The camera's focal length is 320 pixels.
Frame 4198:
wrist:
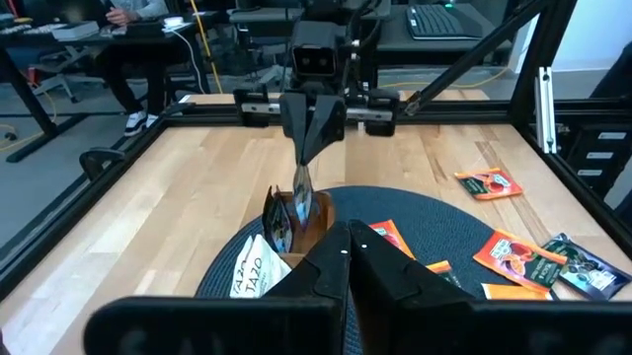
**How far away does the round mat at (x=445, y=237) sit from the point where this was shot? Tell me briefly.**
About 394mm from the camera.

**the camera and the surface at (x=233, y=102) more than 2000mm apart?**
Nope.

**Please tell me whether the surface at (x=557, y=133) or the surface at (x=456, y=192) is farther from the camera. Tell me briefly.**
I'd go with the surface at (x=557, y=133).

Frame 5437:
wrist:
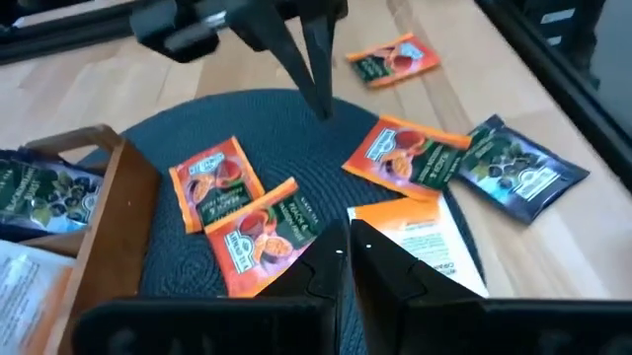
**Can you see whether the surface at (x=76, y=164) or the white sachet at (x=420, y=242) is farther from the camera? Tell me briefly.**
The surface at (x=76, y=164), it's more distant.

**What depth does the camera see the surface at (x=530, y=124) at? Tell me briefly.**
About 247mm.

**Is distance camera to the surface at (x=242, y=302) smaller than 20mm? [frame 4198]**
Nope.

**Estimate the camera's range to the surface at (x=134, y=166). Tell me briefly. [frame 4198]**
The surface at (x=134, y=166) sits about 560mm away.

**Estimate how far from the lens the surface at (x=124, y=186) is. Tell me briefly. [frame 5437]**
Somewhere near 234mm.

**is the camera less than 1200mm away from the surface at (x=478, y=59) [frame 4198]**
Yep.

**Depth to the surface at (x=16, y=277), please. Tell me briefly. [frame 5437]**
The camera is 188mm from the surface at (x=16, y=277).

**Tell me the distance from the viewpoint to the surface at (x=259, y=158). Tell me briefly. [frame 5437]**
It's 276mm away.

